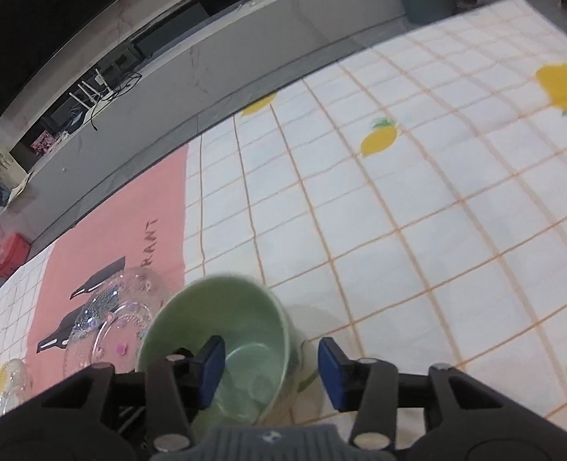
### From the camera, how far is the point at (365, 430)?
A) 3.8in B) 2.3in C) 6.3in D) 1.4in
B

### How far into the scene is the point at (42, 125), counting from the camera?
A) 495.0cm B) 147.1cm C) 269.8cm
B

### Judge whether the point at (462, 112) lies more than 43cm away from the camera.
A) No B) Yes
A

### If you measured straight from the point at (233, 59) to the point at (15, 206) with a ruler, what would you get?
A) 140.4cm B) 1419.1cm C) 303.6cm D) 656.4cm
A

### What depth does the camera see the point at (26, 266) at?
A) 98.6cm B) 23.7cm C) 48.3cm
C

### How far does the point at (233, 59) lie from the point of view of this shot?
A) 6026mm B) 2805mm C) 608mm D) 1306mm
D

